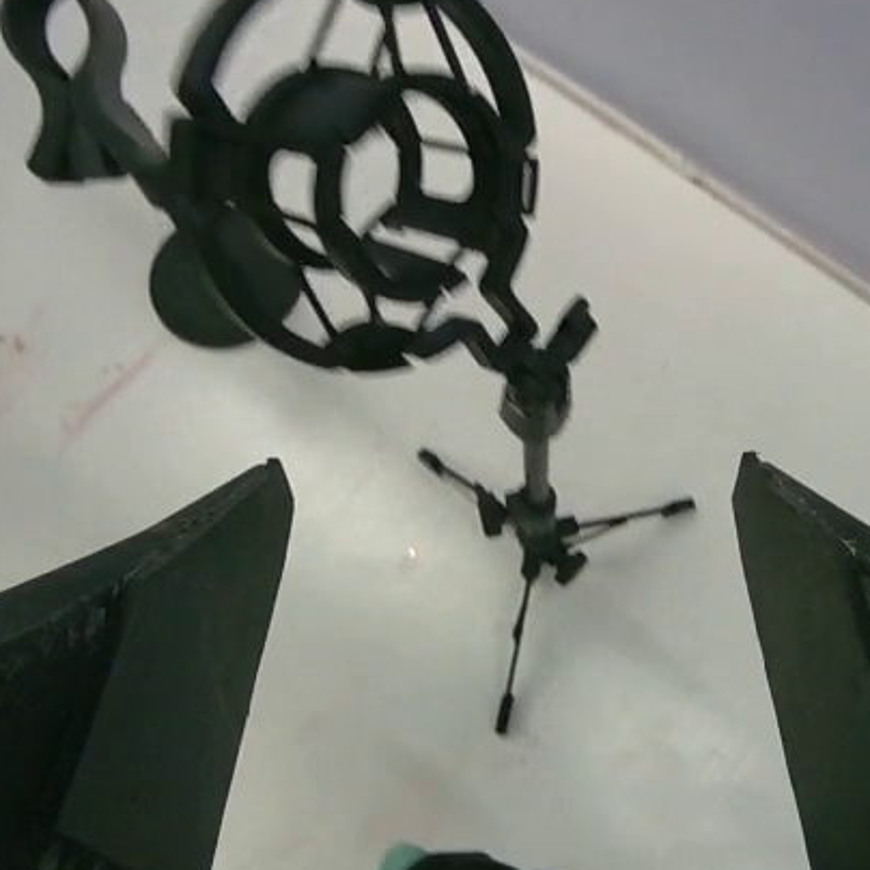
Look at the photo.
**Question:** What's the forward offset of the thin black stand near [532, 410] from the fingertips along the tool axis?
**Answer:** Roughly 7.6 centimeters.

